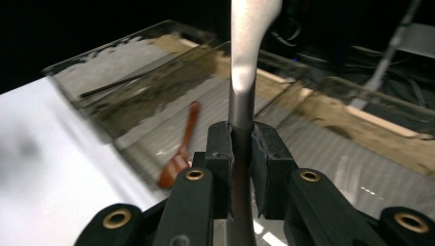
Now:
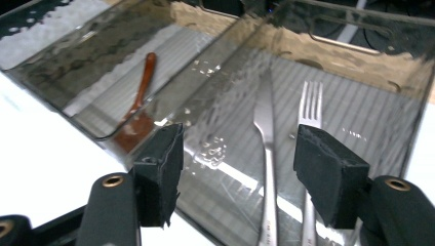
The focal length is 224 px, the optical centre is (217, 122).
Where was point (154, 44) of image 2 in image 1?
[198, 93]
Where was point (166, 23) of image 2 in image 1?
[211, 75]
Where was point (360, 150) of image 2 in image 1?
hidden
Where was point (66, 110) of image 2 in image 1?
[115, 143]
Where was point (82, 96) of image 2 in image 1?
[131, 133]
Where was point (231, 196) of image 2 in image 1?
out of view
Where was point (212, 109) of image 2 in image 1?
hidden
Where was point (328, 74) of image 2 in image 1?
[359, 146]
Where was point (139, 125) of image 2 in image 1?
hidden
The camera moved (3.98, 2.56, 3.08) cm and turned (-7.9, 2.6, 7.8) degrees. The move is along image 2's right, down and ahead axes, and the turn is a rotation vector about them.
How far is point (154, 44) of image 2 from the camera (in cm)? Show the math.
In image 1: (198, 93)
Lens distortion: small
Without the rotation = (198, 93) rotated by (7.9, -2.6, -7.8) degrees = (181, 64)
Shift in x = 181 - 154 = 27 px
Pixels from centre = 181 - 217 = -36 px
Depth = (focal length · move right - pixels from centre · move ahead) / shift = (224 · 3.98 - (-36) · 3.08) / 27 = (891.52 - (-110.88)) / 27 = 1002.4 / 27 = 37.1 cm
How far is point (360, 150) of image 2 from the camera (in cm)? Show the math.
In image 1: hidden, so can't triangulate
Depth by eye ≈ 21.9 cm
